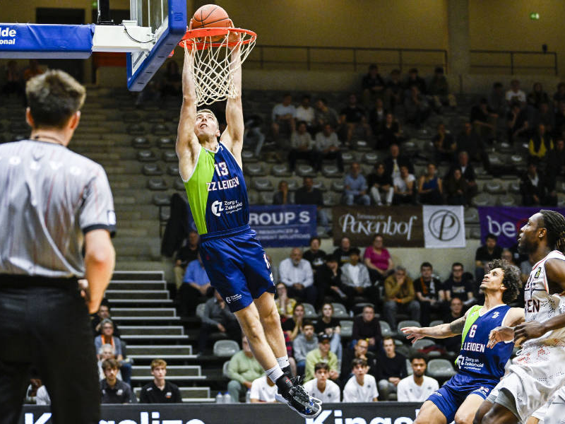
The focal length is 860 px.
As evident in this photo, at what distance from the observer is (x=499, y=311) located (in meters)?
7.70

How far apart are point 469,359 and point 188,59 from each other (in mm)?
3582

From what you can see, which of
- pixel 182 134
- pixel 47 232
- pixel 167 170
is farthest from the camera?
pixel 167 170

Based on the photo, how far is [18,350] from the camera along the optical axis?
3.66m

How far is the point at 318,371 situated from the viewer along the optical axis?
1143cm

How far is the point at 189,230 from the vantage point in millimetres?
15798

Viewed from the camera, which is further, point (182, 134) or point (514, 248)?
point (514, 248)

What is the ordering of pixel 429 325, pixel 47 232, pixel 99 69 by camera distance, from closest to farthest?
pixel 47 232, pixel 429 325, pixel 99 69

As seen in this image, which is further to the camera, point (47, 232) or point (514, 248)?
point (514, 248)

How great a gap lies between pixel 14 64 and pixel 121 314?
8.03 metres

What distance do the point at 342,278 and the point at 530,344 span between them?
29.4ft

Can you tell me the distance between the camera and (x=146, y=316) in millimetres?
15003

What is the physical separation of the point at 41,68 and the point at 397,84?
862cm

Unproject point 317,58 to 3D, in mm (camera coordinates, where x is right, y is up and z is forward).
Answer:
(995, 4375, 24526)

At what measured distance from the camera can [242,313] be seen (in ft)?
21.9

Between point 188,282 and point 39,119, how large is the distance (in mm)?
10987

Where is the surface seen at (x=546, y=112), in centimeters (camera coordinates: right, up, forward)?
(639, 240, 2090)

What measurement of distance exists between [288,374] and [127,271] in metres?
9.85

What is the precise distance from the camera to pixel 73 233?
3.80 m

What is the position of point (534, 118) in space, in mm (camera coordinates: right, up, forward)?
(6137, 2275, 20978)

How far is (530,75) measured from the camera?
75.8ft

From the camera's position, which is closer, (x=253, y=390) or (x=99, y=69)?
(x=253, y=390)

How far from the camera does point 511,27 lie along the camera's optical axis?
25.5 metres
